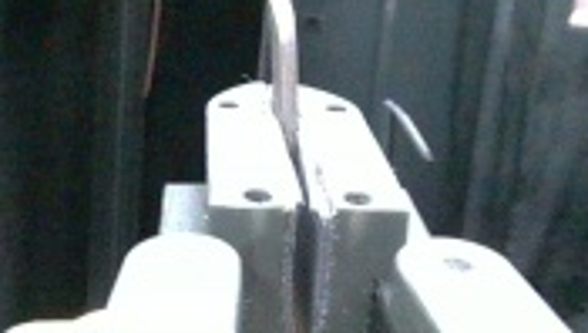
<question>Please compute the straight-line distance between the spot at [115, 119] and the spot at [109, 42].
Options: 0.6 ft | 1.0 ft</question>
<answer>0.6 ft</answer>
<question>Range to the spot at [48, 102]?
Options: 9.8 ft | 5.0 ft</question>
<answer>5.0 ft</answer>
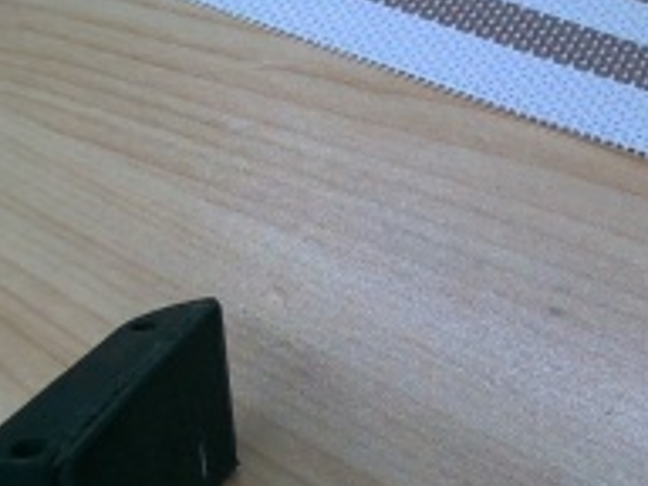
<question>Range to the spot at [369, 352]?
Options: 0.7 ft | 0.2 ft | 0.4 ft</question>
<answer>0.4 ft</answer>
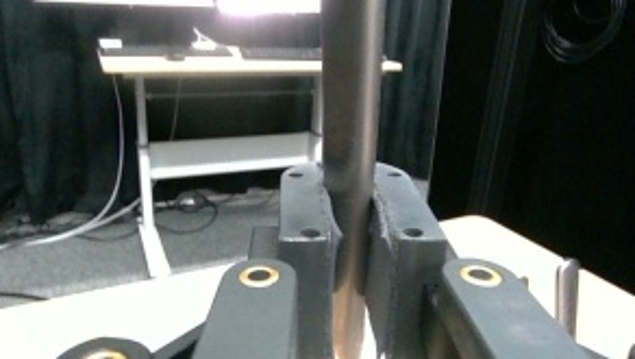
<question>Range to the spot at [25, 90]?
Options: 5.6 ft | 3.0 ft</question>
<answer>5.6 ft</answer>
